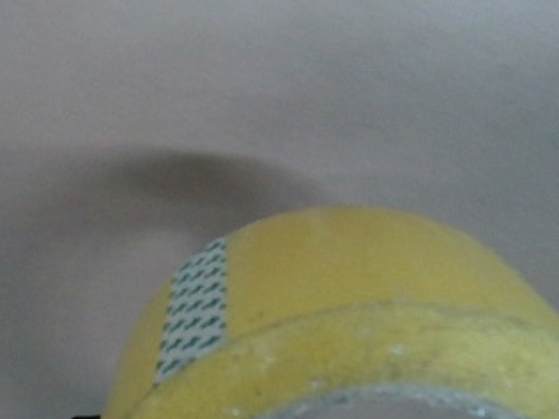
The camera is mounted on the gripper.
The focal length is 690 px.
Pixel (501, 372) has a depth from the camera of 11.6 cm.
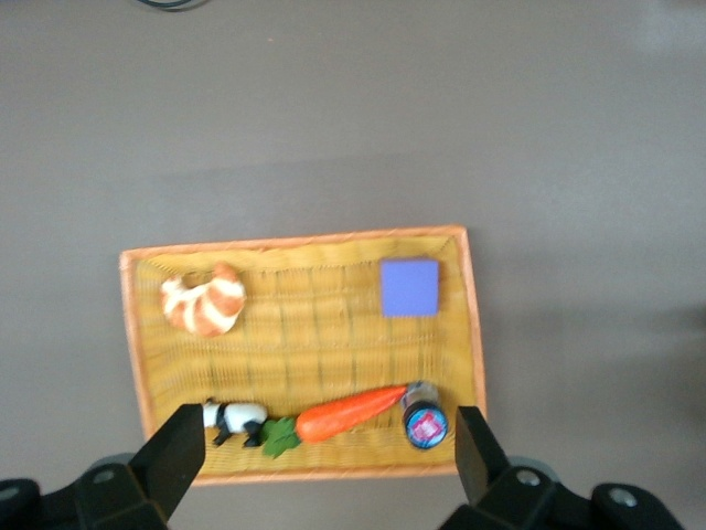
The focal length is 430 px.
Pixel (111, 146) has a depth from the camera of 54.1 cm.
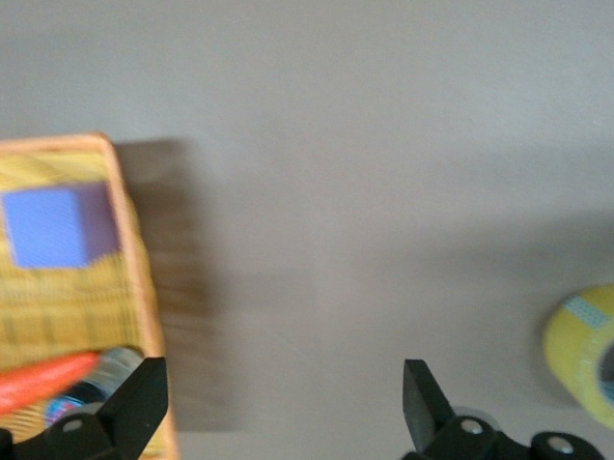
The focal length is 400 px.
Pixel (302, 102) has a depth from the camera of 33.3 cm.
